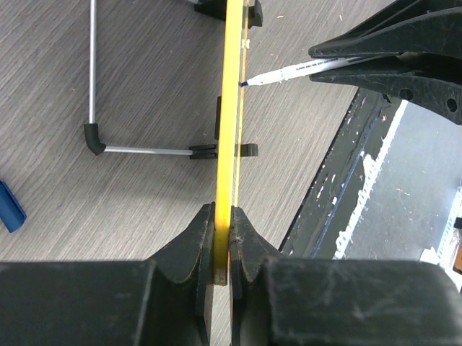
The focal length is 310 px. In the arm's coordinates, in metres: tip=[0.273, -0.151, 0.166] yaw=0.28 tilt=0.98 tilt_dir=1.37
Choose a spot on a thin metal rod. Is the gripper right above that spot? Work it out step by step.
Thin metal rod: pixel (92, 72)
Where the gripper would land: (122, 189)
Error right in the image ~ -0.026 m
Error up in the image ~ 0.096 m
Image right, in the arm's axes = (cos(yaw), sin(yaw)) = (cos(0.28), sin(0.28)) = (0.961, 0.276)
Image up, in the arm's axes = (-sin(yaw), cos(yaw)) = (-0.276, 0.961)
Move = error right * image right + error up * image up = -0.026 * (0.961, 0.276) + 0.096 * (-0.276, 0.961) = (-0.051, 0.085) m
Goal = tip + move = (0.273, -0.151) + (-0.051, 0.085) = (0.222, -0.066) m
Distance to move = sqrt((-0.051)**2 + 0.085**2) = 0.099 m
Lined up (within 0.02 m)? 0.099 >= 0.02, so no
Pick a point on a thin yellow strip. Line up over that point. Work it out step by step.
Thin yellow strip: pixel (231, 108)
Where the gripper would land: (122, 189)
Error right in the image ~ -0.017 m (as if seen from straight overhead; perspective puts the point's pixel right of the landing spot)
Error up in the image ~ 0.043 m
Image right, in the arm's axes = (cos(yaw), sin(yaw)) = (cos(0.28), sin(0.28)) = (0.961, 0.276)
Image up, in the arm's axes = (-sin(yaw), cos(yaw)) = (-0.276, 0.961)
Move = error right * image right + error up * image up = -0.017 * (0.961, 0.276) + 0.043 * (-0.276, 0.961) = (-0.028, 0.037) m
Goal = tip + move = (0.273, -0.151) + (-0.028, 0.037) = (0.245, -0.114) m
Distance to move = sqrt((-0.028)**2 + 0.037**2) = 0.046 m
Lined up before the move (within 0.02 m)? 0.046 >= 0.02, so no
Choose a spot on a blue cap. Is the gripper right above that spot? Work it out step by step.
Blue cap: pixel (3, 204)
Where the gripper would land: (122, 189)
Error right in the image ~ -0.088 m
Error up in the image ~ -0.006 m
Image right, in the arm's axes = (cos(yaw), sin(yaw)) = (cos(0.28), sin(0.28)) = (0.961, 0.276)
Image up, in the arm's axes = (-sin(yaw), cos(yaw)) = (-0.276, 0.961)
Move = error right * image right + error up * image up = -0.088 * (0.961, 0.276) + (-0.006) * (-0.276, 0.961) = (-0.083, -0.030) m
Goal = tip + move = (0.273, -0.151) + (-0.083, -0.030) = (0.190, -0.181) m
Distance to move = sqrt((-0.083)**2 + (-0.030)**2) = 0.088 m
Lined up (within 0.02 m)? 0.088 >= 0.02, so no
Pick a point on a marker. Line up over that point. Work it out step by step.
Marker: pixel (287, 72)
Where the gripper would land: (122, 189)
Error right in the image ~ 0.092 m
Error up in the image ~ 0.092 m
Image right, in the arm's axes = (cos(yaw), sin(yaw)) = (cos(0.28), sin(0.28)) = (0.961, 0.276)
Image up, in the arm's axes = (-sin(yaw), cos(yaw)) = (-0.276, 0.961)
Move = error right * image right + error up * image up = 0.092 * (0.961, 0.276) + 0.092 * (-0.276, 0.961) = (0.063, 0.114) m
Goal = tip + move = (0.273, -0.151) + (0.063, 0.114) = (0.336, -0.037) m
Distance to move = sqrt(0.063**2 + 0.114**2) = 0.130 m
Lined up before the move (within 0.02 m)? 0.130 >= 0.02, so no
